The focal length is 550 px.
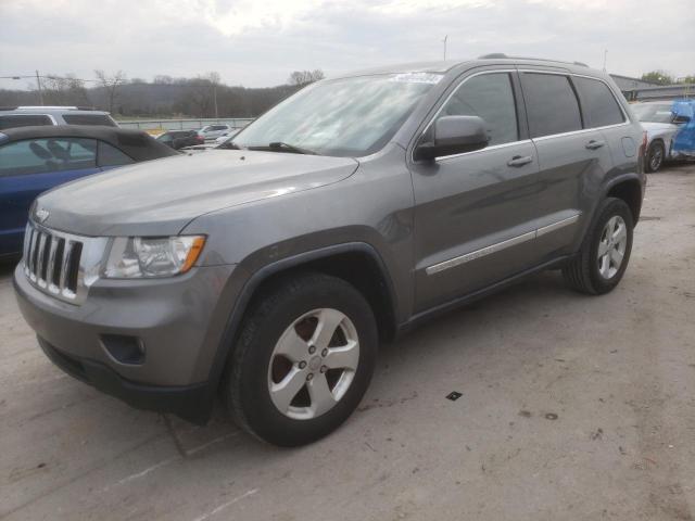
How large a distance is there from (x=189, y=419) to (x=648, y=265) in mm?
4653

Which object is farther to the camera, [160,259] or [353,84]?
[353,84]

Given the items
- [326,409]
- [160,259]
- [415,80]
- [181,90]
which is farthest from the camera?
[181,90]

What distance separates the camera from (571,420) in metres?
2.70

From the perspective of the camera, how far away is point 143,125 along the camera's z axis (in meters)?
46.3

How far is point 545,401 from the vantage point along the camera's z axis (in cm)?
288

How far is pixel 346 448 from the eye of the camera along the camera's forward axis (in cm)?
253

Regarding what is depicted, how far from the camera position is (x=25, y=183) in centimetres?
537

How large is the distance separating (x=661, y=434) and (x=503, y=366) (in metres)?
0.91

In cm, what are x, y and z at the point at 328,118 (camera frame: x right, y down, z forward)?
(-11, -81, 316)

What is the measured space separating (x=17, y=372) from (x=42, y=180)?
278cm

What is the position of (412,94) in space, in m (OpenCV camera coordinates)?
(0.35, -0.91, 3.02)

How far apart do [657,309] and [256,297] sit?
324 cm

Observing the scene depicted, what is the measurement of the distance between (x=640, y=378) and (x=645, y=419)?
460 mm

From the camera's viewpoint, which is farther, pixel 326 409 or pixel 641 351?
pixel 641 351

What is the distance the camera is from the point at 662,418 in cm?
270

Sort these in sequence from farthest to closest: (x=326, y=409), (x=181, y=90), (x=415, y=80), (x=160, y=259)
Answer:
(x=181, y=90)
(x=415, y=80)
(x=326, y=409)
(x=160, y=259)

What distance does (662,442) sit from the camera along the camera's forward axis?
8.26 feet

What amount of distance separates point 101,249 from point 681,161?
14836mm

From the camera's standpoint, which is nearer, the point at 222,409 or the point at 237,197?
the point at 237,197

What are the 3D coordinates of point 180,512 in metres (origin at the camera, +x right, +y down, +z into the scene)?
(-0.66, 1.00, 2.18)

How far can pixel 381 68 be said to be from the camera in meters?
3.51

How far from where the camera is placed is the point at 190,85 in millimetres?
55781
